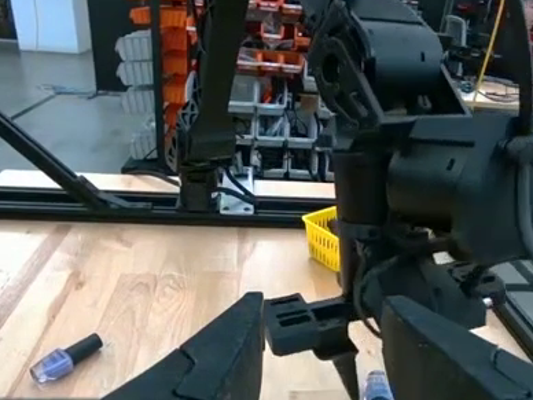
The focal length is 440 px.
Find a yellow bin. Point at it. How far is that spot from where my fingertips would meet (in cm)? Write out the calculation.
Where the fingertips would meet: at (320, 309), depth ≈ 10.9 cm
Yellow bin: at (322, 239), depth ≈ 56.2 cm
Forward = object depth − fingertip depth = 56.2 − 10.9 = 45.3 cm
Right of the fingertips ≈ 4.7 cm
Down from the fingertips ≈ -1.1 cm
Distance = √(forward² + right² + down²) = √(45.3² + 4.7² + (-1.1)²) = 45.6 cm
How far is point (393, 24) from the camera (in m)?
0.29
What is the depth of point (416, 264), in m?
0.29
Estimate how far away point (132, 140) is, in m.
3.04
